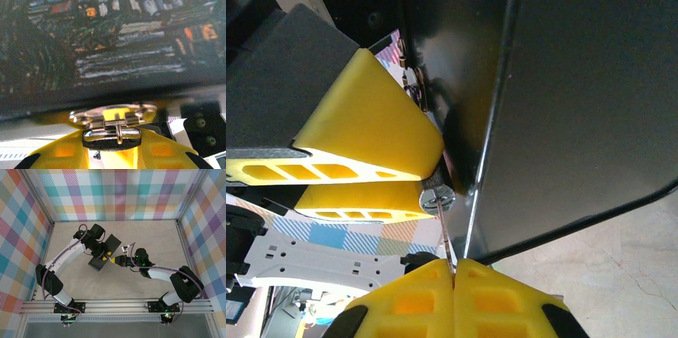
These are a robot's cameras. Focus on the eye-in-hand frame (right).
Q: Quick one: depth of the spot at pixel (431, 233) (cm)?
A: 76.7
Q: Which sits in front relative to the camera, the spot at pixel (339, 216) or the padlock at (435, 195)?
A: padlock at (435, 195)
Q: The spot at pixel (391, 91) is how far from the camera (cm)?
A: 7.7
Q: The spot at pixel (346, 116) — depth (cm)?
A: 6.8
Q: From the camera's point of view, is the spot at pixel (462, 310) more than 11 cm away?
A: Nope
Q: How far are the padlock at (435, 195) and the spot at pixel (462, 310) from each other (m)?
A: 0.036
